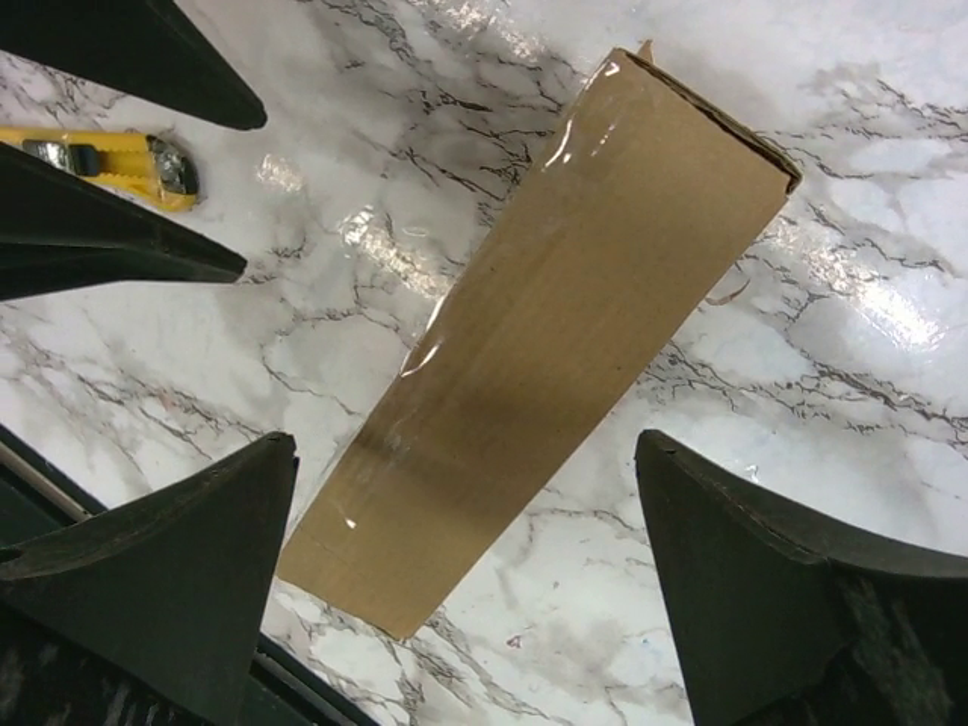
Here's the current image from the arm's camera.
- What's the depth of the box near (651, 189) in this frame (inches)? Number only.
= 5.3
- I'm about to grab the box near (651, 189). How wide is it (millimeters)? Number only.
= 51
